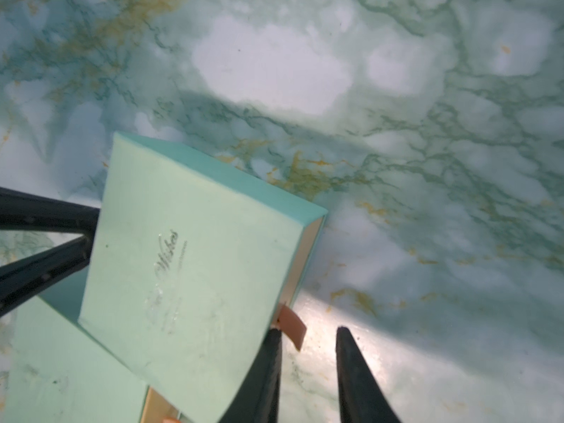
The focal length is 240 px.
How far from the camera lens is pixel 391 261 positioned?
4.01 inches

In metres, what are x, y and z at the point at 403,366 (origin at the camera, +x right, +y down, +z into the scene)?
(0.055, 0.065, 0.103)

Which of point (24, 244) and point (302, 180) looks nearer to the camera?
point (302, 180)

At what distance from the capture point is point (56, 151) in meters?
0.18

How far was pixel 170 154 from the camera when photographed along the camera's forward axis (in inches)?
4.13

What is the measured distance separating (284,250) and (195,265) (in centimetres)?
4.0

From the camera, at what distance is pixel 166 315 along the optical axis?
10.5 centimetres

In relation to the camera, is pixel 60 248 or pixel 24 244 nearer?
pixel 60 248

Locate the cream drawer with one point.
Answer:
[307,252]

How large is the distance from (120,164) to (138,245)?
34 millimetres

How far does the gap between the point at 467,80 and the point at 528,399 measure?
0.397ft

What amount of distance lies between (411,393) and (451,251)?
0.06 m

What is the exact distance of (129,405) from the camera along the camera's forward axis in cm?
11.9

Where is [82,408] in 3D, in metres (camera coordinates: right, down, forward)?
(-0.100, 0.093, 0.131)

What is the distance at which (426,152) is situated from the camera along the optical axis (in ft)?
0.31

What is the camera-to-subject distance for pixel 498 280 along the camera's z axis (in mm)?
87

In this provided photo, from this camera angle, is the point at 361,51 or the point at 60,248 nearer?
the point at 361,51

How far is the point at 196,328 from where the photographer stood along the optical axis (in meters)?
0.10
